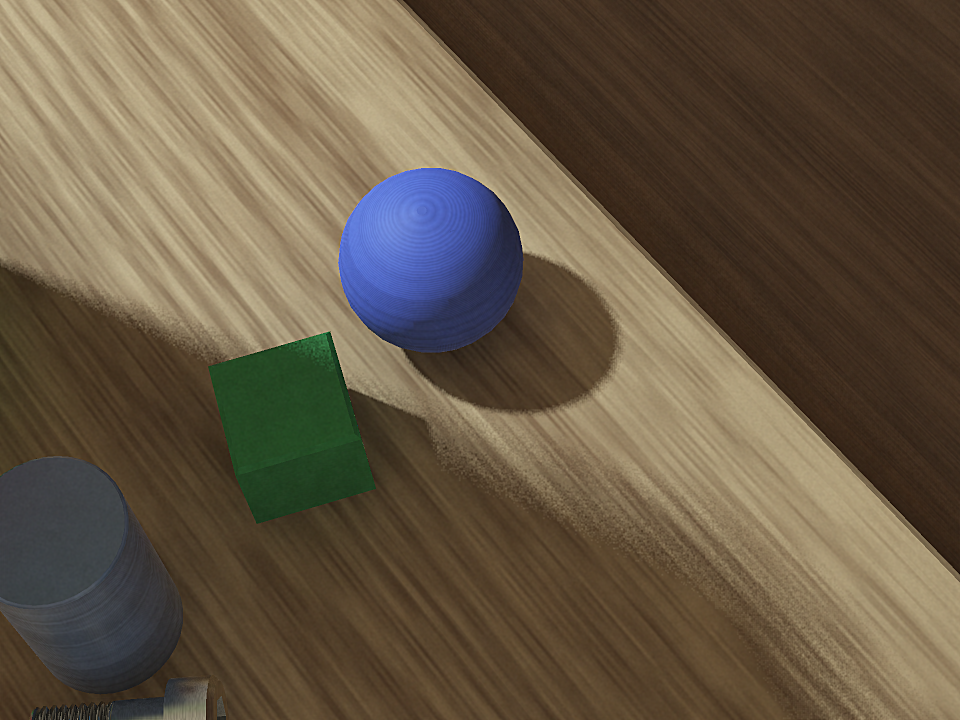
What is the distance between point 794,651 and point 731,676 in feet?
0.045

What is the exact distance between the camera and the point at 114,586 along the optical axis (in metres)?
0.357

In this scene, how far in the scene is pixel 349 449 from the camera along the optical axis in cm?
39.0

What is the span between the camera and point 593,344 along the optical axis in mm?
423

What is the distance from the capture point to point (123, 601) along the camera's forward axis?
36.3 centimetres

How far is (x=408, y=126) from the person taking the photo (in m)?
0.455

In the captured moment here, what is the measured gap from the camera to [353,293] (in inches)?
15.92

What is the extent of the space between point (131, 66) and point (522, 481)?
14.9cm

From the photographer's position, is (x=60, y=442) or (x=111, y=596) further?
(x=60, y=442)

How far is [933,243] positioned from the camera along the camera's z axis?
864 millimetres

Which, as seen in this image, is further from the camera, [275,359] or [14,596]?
[275,359]

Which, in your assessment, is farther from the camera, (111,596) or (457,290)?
(457,290)

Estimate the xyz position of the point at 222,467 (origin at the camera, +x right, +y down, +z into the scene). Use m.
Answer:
(-0.056, 0.023, 0.416)

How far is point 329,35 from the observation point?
46.9cm

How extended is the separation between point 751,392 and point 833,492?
2.9 cm

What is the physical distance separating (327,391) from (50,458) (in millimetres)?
59

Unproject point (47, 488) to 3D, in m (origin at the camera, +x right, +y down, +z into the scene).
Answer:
(-0.082, 0.024, 0.361)
